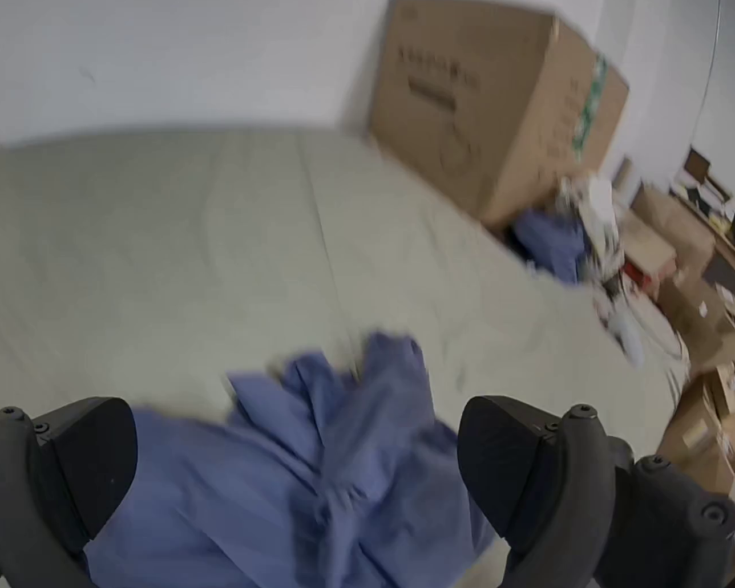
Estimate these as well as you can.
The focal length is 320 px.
the surface at (157, 122) camera depth: 69.7 cm
range to the surface at (444, 194): 80.2 cm
3D distance between the surface at (117, 352) and the surface at (444, 194): 77.5 cm
larger camera distance the surface at (117, 352) or the surface at (235, 280): the surface at (235, 280)
the surface at (455, 47) / the surface at (81, 42) distance: 101.3 cm
camera range to the surface at (81, 42): 42.4 cm
